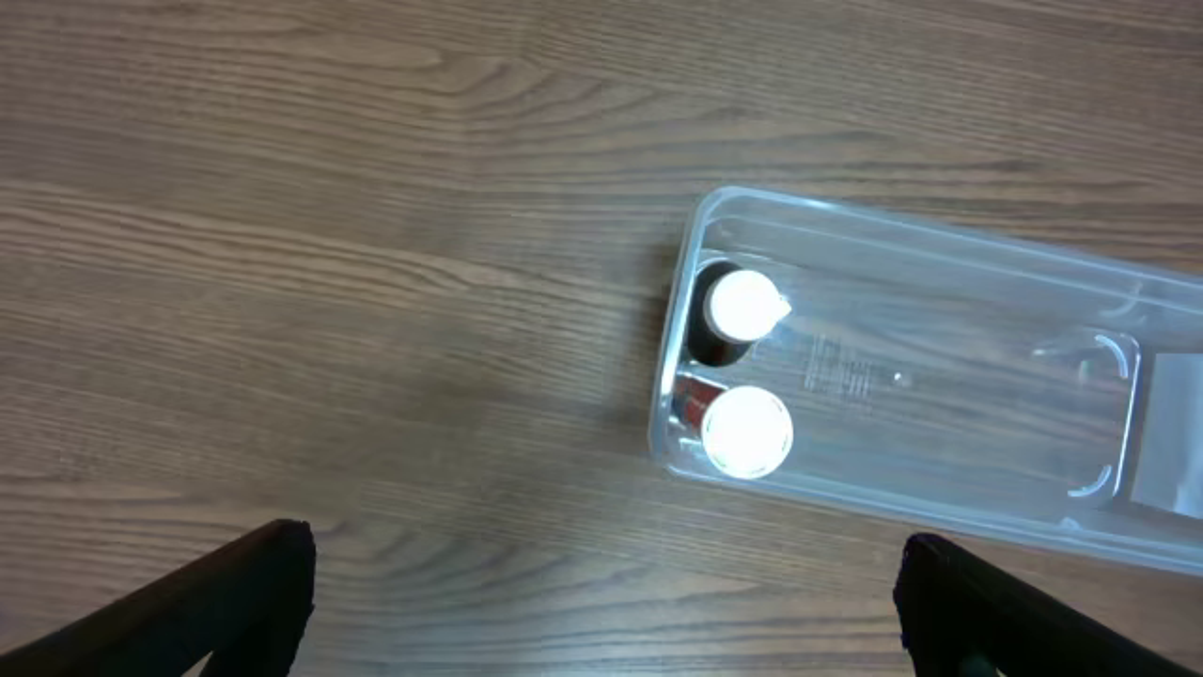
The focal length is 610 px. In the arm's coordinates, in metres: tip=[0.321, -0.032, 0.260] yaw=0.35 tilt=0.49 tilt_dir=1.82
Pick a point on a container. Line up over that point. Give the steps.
Container: pixel (974, 358)
Spot straight below the gripper: (576, 412)
Error right in the image ≈ 0.246 m
Error up in the image ≈ 0.035 m
Image right, in the arm's axes = (cos(yaw), sin(yaw)) = (cos(0.35), sin(0.35)) = (0.939, 0.343)
Image up, in the arm's axes = (-sin(yaw), cos(yaw)) = (-0.343, 0.939)
Move = error right × image right + error up × image up = 0.246 × (0.939, 0.343) + 0.035 × (-0.343, 0.939) = (0.219, 0.117) m
Goal = tip + move = (0.321, -0.032) + (0.219, 0.117) = (0.540, 0.085) m
Distance to move = √(0.219² + 0.117²) = 0.248 m
Lined up before moving (within 0.02 m)? 0.248 ≥ 0.02, so no
